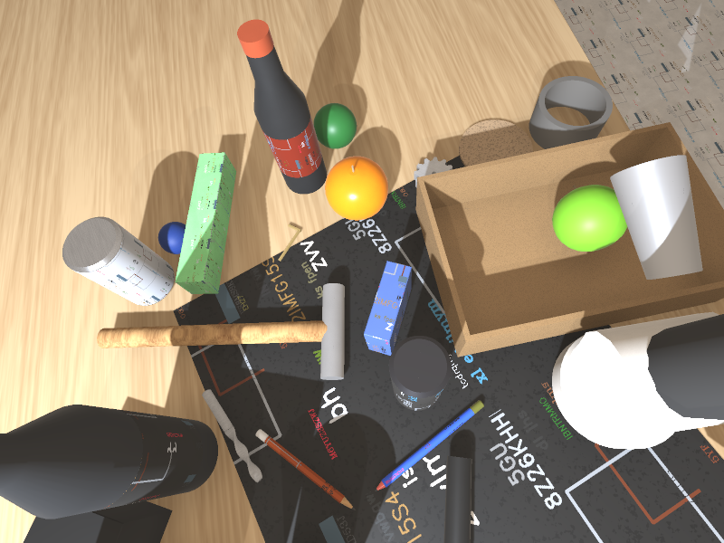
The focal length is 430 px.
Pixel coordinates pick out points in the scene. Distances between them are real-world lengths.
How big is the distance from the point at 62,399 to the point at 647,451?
25.98 inches

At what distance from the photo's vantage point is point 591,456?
1.456ft

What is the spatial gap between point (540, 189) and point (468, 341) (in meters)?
0.258

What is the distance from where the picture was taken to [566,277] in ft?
1.691

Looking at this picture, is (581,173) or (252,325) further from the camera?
(581,173)

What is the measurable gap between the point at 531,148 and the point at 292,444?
486mm

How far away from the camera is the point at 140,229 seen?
603mm

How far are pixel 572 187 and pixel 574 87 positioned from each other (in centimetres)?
14.2

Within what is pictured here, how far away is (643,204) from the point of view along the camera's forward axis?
1.385ft

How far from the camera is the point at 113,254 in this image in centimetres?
45.2

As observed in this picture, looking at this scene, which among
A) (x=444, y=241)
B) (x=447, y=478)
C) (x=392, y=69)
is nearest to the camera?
(x=447, y=478)

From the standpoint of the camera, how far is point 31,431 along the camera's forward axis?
27.7 cm

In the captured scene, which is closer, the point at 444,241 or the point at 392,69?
the point at 444,241

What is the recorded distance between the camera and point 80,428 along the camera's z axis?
0.299m

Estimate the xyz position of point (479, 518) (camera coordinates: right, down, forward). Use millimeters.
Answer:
(118, 248, 432)

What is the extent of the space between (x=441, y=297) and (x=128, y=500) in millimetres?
366

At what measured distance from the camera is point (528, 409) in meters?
0.467

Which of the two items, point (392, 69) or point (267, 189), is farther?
point (392, 69)

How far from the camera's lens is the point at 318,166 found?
566 millimetres

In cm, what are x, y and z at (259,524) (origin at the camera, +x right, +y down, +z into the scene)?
(-10.7, 26.4, 44.9)

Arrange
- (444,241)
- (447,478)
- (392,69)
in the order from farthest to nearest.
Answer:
(392,69) → (444,241) → (447,478)

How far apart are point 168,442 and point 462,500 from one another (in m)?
0.281

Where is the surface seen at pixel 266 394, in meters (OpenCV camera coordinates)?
(-0.111, 0.142, 0.499)
